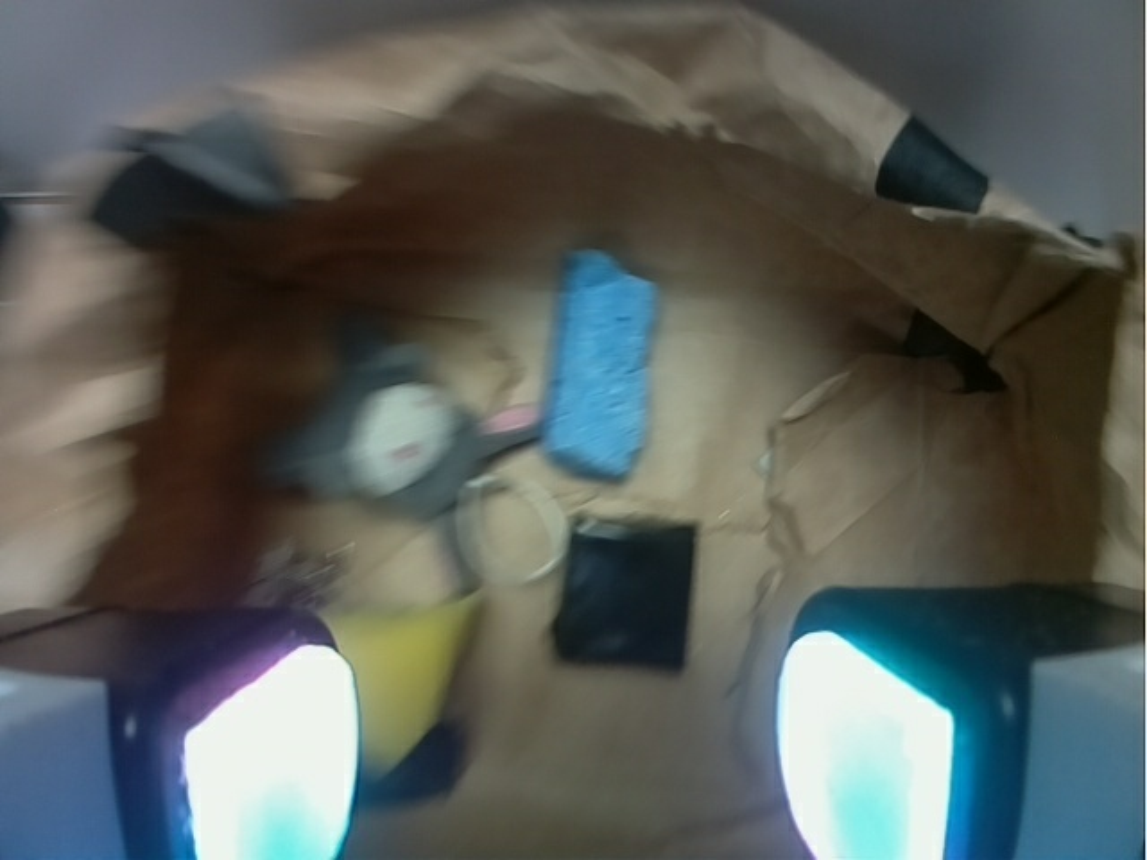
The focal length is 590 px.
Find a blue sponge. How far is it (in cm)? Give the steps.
Location: (606, 309)
Edges: (588, 475), (614, 262)
Apparent size = sqrt((614 - 588)**2 + (475 - 262)**2) = 215 px
True size ~ 7.1 cm
Depth = focal length * true size / apparent size = 590 * 7.1 / 215 = 19.5 cm
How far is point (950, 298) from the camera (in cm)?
14.3
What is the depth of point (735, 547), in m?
0.203
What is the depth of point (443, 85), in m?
0.115
